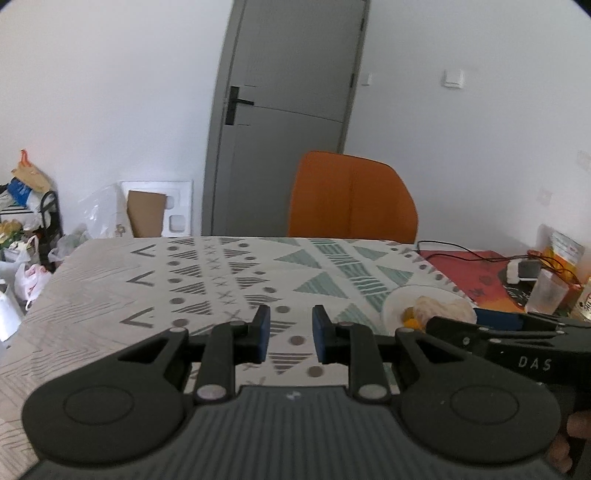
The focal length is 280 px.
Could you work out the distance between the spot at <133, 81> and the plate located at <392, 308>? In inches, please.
64.6in
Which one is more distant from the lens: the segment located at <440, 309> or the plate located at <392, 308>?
the plate
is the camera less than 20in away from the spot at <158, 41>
no
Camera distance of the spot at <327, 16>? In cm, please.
127.8cm
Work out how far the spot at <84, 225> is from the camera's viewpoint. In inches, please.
49.7in
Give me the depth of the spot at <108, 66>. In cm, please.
102.7cm
